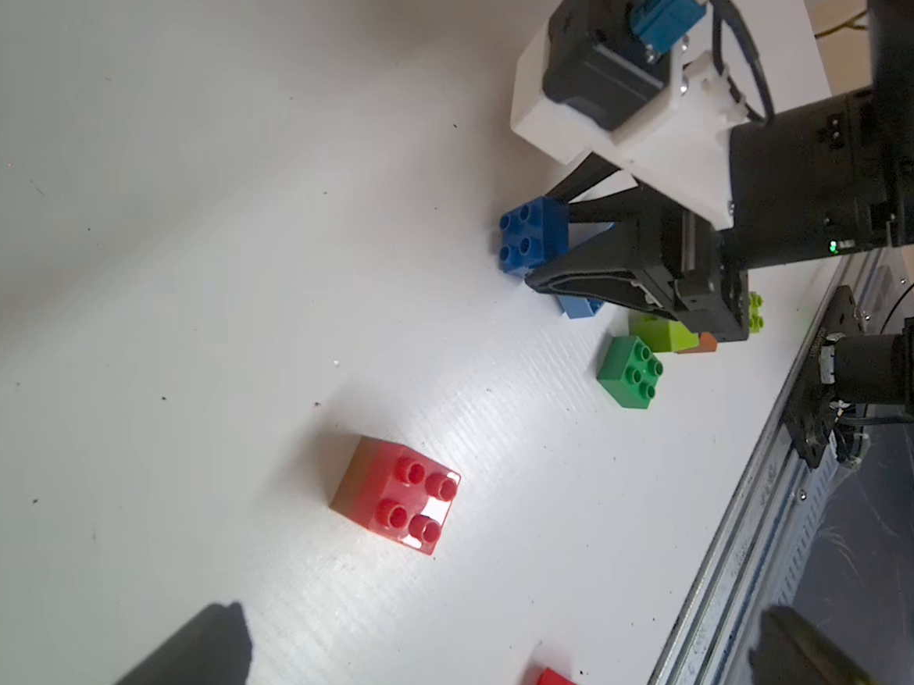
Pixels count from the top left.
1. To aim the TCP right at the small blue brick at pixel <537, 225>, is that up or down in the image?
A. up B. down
A
